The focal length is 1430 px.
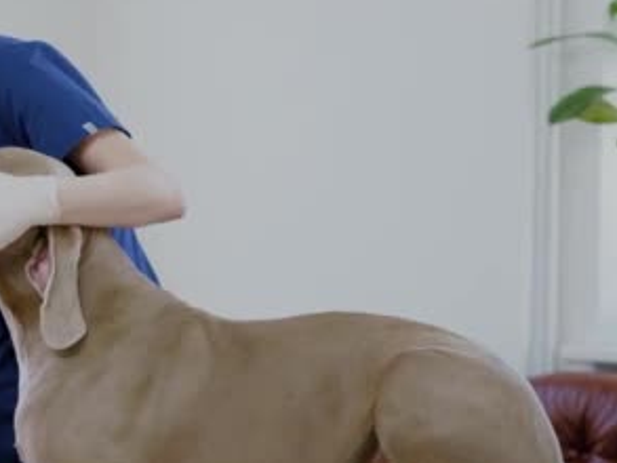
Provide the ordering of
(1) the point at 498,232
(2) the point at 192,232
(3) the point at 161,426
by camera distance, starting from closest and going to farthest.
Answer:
1. (3) the point at 161,426
2. (1) the point at 498,232
3. (2) the point at 192,232

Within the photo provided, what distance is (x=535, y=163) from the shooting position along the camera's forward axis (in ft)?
11.5

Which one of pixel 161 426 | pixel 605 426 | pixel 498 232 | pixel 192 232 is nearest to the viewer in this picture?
pixel 161 426

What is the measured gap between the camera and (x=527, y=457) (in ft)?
4.24

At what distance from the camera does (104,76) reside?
4853 millimetres

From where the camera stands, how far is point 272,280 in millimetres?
4161

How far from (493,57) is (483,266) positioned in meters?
0.52

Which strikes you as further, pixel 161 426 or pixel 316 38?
pixel 316 38

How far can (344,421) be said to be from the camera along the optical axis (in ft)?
4.25

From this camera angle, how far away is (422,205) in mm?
3712

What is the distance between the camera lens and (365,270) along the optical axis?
12.7 feet

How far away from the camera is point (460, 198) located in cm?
362

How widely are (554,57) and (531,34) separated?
0.08 metres

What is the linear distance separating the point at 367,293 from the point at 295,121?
58cm

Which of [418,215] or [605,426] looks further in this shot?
[418,215]

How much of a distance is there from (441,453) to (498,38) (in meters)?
2.42

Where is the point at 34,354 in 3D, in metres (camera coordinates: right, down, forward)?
(-0.26, 0.12, 1.33)

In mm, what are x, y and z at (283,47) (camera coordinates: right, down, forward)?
(-74, -536, 4166)

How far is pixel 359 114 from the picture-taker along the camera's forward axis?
3.90 meters

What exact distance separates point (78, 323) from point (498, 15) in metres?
2.45

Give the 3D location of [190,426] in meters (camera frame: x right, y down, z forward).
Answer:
(-0.11, 0.18, 1.29)

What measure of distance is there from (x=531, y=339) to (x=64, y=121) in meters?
2.12

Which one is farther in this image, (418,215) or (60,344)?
(418,215)
